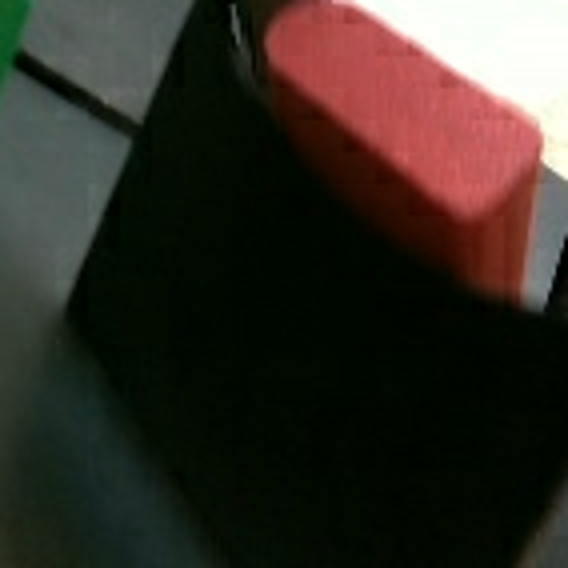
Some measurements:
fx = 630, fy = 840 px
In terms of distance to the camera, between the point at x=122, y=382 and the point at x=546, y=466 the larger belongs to the point at x=122, y=382.
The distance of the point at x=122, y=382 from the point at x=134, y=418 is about 1.0 cm.
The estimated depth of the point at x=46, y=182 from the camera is 23.6 cm.
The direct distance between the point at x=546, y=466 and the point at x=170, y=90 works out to 11.0 cm.
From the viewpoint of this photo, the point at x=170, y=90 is 15.9 cm away.
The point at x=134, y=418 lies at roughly 14.5 cm from the camera.
